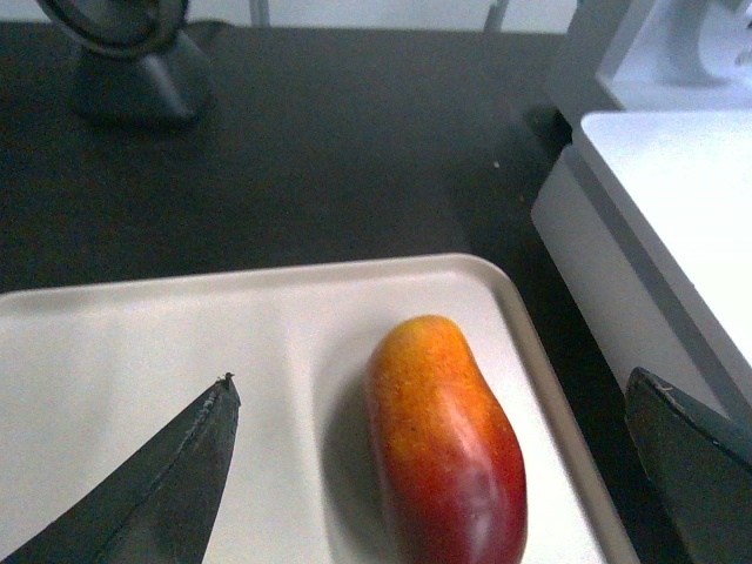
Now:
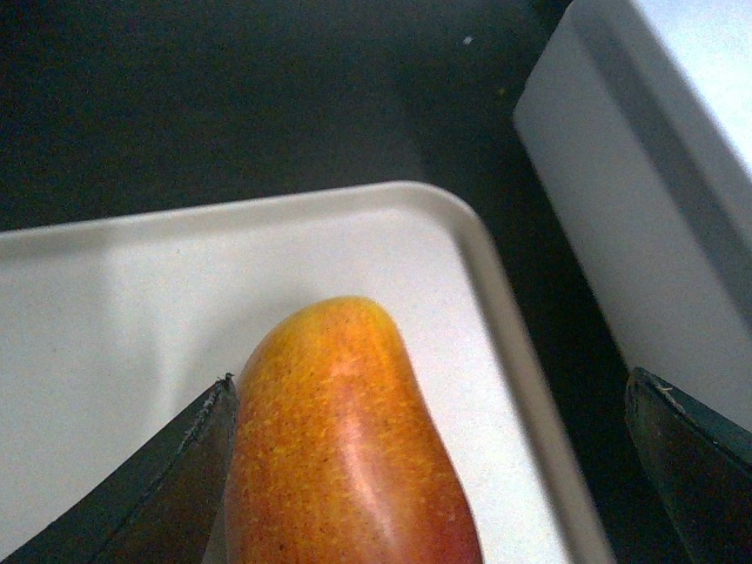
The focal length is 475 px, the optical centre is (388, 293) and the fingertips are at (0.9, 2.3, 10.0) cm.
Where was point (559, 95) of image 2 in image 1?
[561, 205]
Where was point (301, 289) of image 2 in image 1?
[392, 318]
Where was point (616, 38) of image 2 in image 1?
[593, 176]
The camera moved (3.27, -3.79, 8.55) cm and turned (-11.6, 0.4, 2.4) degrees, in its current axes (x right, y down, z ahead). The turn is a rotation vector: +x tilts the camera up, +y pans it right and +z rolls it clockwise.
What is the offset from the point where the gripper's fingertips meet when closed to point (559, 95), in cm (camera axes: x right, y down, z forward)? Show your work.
In image 1: (561, 205)
Lens distortion: small
With the camera's turn undone = (561, 205) rotated by (11.6, -0.4, -2.4) degrees = (562, 93)
Parallax in x = 562 − 559 = 3 px, too small to triangulate
Depth by eye ≈ 17.0 cm
Right of the camera = (x − centre x) × depth ÷ focal length = (559 − 388) × 17.0 ÷ 475 = 6.1 cm
Down from the camera = (y − centre y) × depth ÷ focal length = (95 − 293) × 17.0 ÷ 475 = -7.1 cm
From the fingertips = (right, down, depth) − fingertips = (6.1, -7.1, 17.0) − (0.9, 2.3, 10.0) = (5.2, -9.4, 7.0) cm
Would closing now pinch that exact spot? no
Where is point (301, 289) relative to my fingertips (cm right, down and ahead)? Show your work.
In image 1: (392, 318)
Lens distortion: small
With the camera's turn undone = (392, 318) rotated by (11.6, -0.4, -2.4) degrees = (388, 221)
Parallax in x = 388 − 301 = 87 px
Pixels from centre = 388 − 388 = 0 px
Depth = (focal length × move right − pixels from centre × move ahead) ÷ parallax = (475 × 3.27 − 0 × 8.55) ÷ 87 = (1553.25 − 0) ÷ 87 = 1553.25 ÷ 87 = 17.9 cm
Right of the camera = (x − centre x) × depth ÷ focal length = (301 − 388) × 17.9 ÷ 475 = -3.3 cm
Down from the camera = (y − centre y) × depth ÷ focal length = (289 − 293) × 17.9 ÷ 475 = -0.2 cm
From the fingertips = (right, down, depth) − fingertips = (-3.3, -0.2, 17.9) − (0.9, 2.3, 10.0) = (-4.2, -2.5, 7.9) cm
Would closing now pinch that exact spot? no
